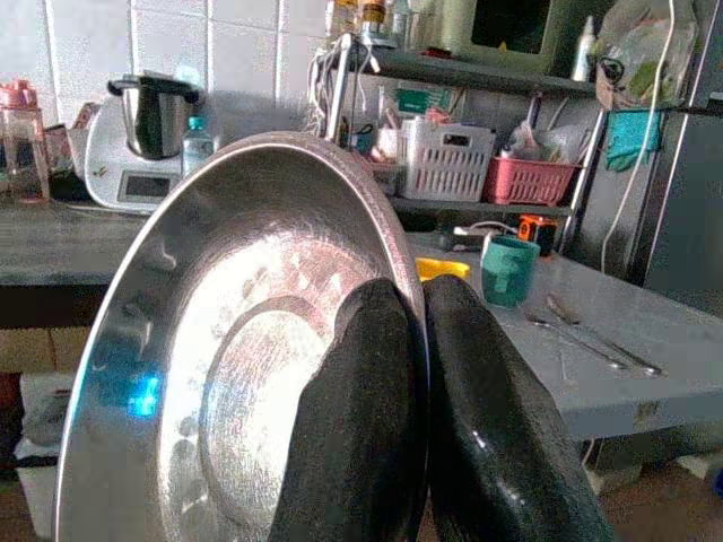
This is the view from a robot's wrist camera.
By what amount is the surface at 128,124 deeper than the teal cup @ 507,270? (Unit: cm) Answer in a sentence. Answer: I'd say 38.4 cm.
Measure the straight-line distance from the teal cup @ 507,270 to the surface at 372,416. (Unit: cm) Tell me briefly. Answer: approx 62.5 cm
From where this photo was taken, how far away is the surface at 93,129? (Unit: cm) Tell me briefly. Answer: About 105.8 cm.
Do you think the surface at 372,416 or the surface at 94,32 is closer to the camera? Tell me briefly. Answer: The surface at 372,416, I think.
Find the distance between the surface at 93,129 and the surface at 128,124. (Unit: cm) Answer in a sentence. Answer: The distance is about 9.6 cm.
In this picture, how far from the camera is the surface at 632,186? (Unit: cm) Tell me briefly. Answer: Maybe 117.1 cm.
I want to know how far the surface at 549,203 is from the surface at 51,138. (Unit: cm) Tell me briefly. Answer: Straight line: 129.6 cm.
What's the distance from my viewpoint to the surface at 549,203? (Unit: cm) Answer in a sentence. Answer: The surface at 549,203 sits about 127.9 cm away.
